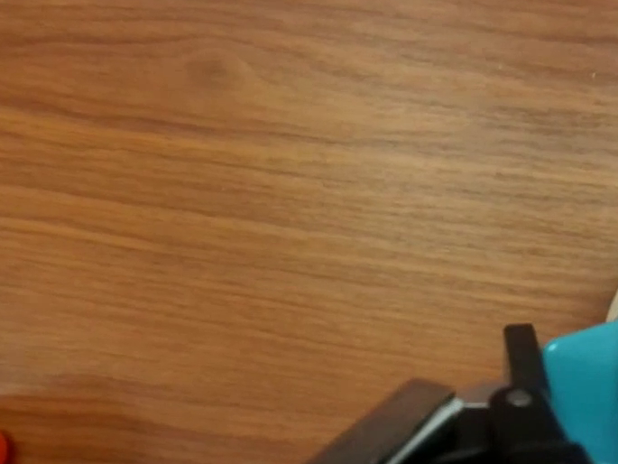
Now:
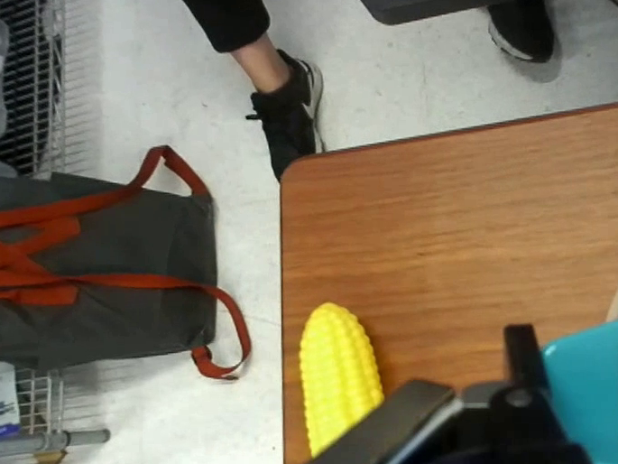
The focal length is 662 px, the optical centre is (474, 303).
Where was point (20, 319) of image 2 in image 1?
out of view
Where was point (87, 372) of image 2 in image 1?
out of view
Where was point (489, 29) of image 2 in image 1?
out of view
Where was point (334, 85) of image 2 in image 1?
out of view
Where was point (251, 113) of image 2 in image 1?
out of view
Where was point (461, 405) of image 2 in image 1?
on the gripper
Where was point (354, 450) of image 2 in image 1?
on the gripper
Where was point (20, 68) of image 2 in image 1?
out of view
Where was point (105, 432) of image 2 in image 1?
out of view
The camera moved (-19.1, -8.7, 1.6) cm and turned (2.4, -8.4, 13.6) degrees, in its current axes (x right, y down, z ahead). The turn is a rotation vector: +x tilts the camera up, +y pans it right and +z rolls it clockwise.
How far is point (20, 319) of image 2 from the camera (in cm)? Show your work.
Match in image 1: out of view, so can't triangulate
Depth ≈ 95.0 cm
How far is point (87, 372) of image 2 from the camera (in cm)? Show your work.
Match in image 1: out of view, so can't triangulate
Depth ≈ 117.2 cm
